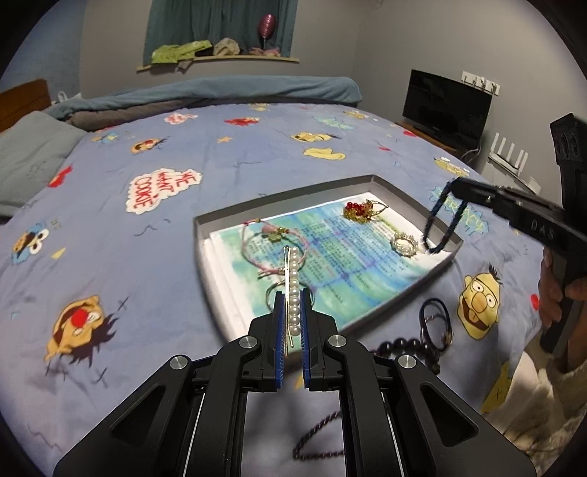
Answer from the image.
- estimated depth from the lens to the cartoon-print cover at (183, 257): 24 cm
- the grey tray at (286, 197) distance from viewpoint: 30 cm
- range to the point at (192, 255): 25 cm
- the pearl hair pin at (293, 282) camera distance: 13 cm
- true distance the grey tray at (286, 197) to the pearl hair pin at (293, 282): 19 cm
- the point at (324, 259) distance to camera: 25 cm
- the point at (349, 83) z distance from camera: 108 cm
